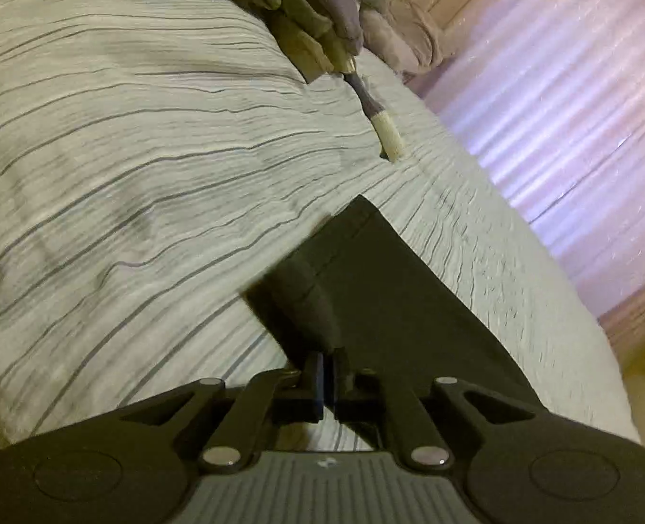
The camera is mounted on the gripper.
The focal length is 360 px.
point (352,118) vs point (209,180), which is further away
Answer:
point (352,118)
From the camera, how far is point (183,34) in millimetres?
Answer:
219 mm
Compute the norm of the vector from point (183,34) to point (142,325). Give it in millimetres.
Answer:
222 mm
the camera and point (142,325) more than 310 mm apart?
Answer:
no
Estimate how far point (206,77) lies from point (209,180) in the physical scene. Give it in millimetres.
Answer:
105 mm
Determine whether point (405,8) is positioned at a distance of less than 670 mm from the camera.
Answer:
no
